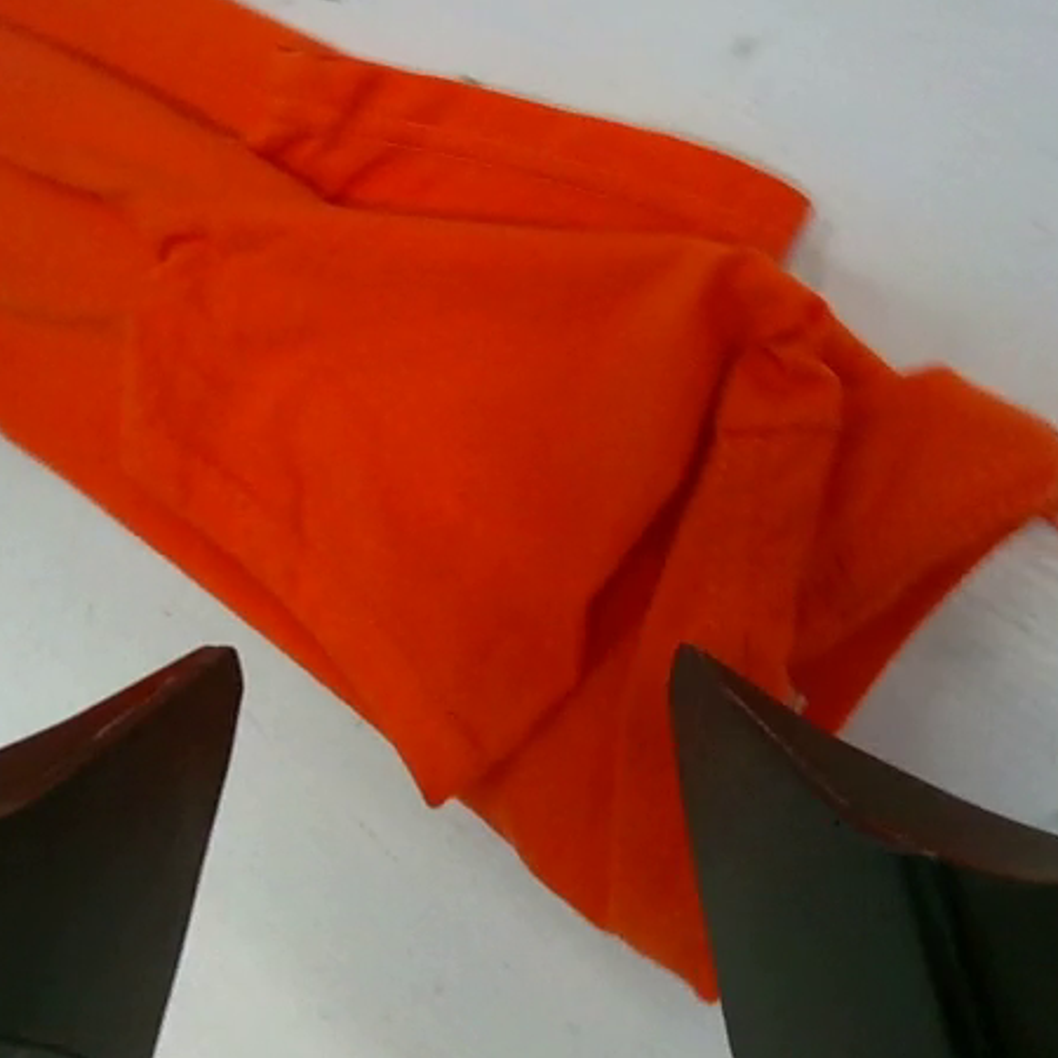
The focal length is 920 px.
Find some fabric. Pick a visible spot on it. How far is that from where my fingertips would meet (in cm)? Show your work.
Where the fingertips would meet: at (453, 671), depth ≈ 14.9 cm
Fabric: at (457, 372), depth ≈ 24.2 cm
Ahead = object depth − fingertip depth = 24.2 − 14.9 = 9.3 cm
Right of the fingertips ≈ -0.3 cm
Down from the fingertips ≈ -6.8 cm
Straight-line distance = √(ahead² + right² + down²) = √(9.3² + (-0.3)² + (-6.8)²) = 11.5 cm
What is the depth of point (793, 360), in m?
0.189
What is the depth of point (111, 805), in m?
0.100
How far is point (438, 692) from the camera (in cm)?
23.2
